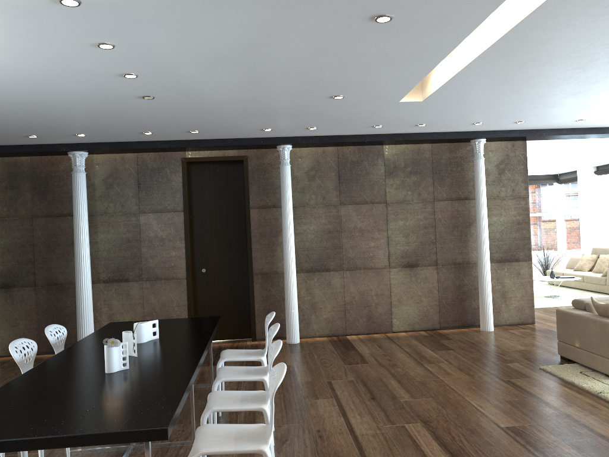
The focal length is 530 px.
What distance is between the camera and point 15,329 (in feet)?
25.2

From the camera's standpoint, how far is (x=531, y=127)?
25.5 feet

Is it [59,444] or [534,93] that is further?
[534,93]

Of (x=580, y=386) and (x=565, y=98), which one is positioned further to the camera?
(x=565, y=98)

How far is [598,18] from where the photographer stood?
3.65m

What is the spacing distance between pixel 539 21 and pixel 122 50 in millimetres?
2963

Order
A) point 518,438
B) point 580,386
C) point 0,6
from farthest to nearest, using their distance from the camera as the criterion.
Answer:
point 580,386 → point 518,438 → point 0,6

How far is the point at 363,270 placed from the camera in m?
8.11

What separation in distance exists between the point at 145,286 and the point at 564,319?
5623 millimetres

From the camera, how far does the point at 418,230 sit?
818 centimetres

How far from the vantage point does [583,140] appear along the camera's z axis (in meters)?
9.30

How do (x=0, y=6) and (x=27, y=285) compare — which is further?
(x=27, y=285)

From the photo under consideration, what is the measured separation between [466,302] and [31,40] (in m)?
6.83

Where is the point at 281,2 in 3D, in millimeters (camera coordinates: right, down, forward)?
(-137, -1353, 3167)

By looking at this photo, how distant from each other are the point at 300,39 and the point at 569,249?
14.1 metres

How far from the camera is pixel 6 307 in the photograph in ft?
25.1

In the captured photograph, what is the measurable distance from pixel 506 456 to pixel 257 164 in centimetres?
543

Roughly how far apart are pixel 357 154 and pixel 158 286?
142 inches

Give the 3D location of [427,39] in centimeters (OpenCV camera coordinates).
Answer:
(91, -140, 389)

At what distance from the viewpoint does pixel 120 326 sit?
5.46 m

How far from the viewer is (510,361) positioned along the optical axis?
614 cm

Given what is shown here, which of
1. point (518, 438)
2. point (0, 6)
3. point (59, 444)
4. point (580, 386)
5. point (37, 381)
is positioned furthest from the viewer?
point (580, 386)

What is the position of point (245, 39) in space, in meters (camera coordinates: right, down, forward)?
(-0.42, -1.34, 3.73)
